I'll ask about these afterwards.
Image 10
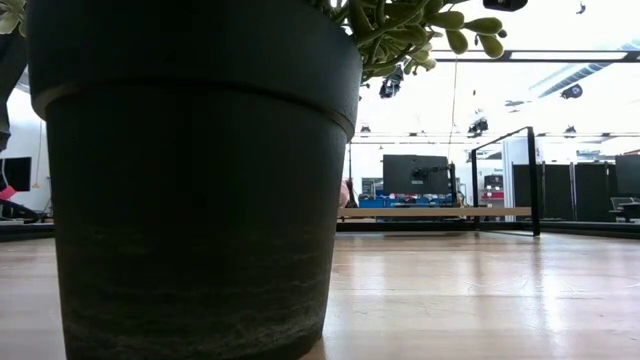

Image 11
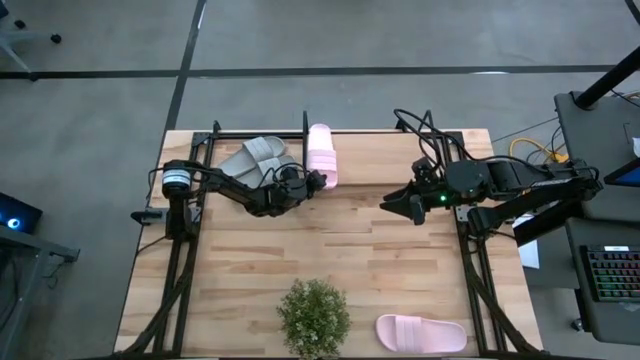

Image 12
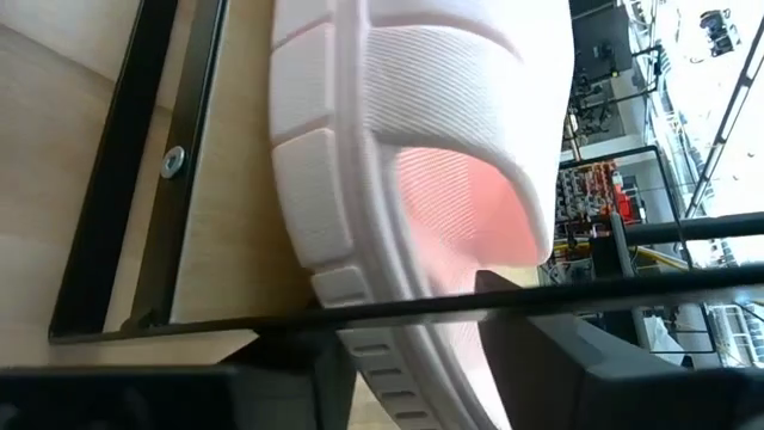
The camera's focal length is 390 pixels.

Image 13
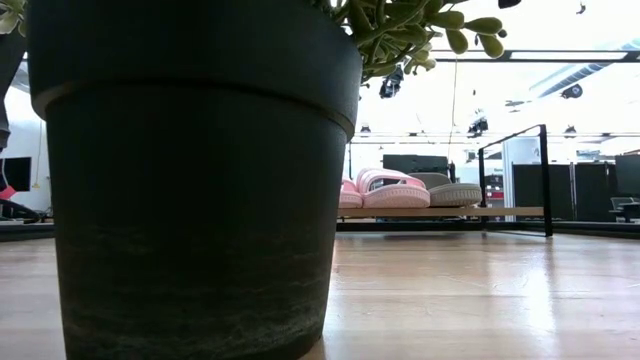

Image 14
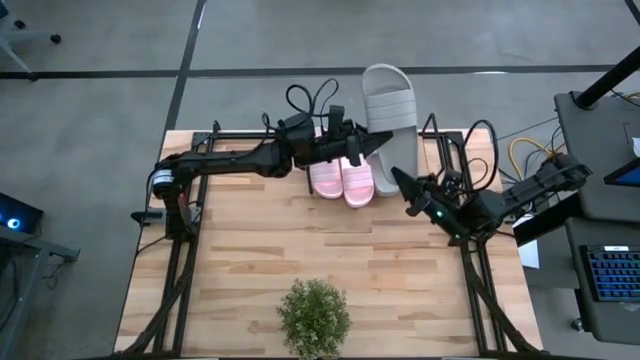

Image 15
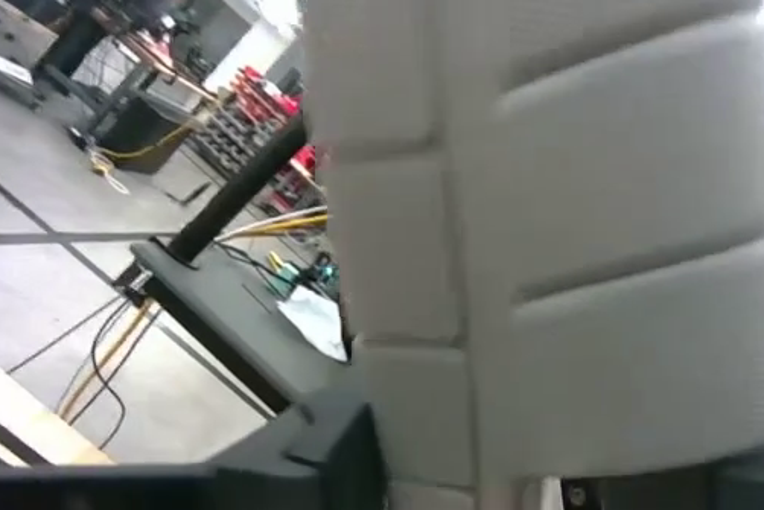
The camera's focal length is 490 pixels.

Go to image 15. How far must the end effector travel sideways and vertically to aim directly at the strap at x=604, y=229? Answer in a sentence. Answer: The sideways and vertical offset from the gripper's axis to the strap at x=604, y=229 is 1.1 centimetres right and 3.9 centimetres up.
